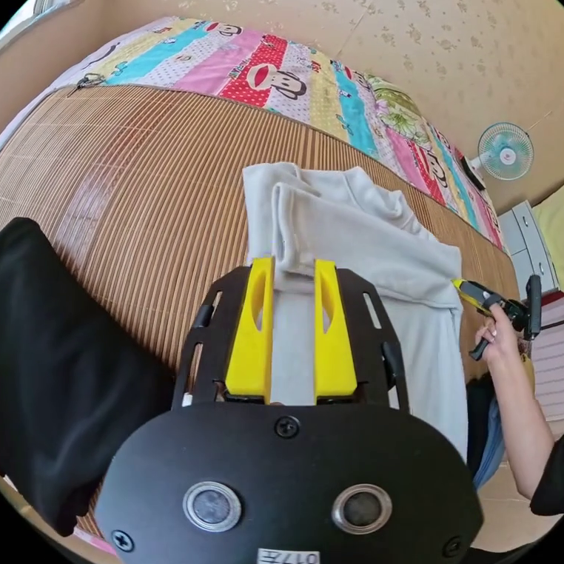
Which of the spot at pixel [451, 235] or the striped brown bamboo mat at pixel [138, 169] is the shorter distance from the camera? striped brown bamboo mat at pixel [138, 169]
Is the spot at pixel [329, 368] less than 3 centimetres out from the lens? No.
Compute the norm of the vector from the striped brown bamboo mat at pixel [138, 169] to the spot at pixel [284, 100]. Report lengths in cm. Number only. 36.4
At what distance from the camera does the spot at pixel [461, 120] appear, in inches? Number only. 26.3
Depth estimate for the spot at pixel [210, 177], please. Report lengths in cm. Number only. 26.5
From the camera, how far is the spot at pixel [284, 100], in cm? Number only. 37.2
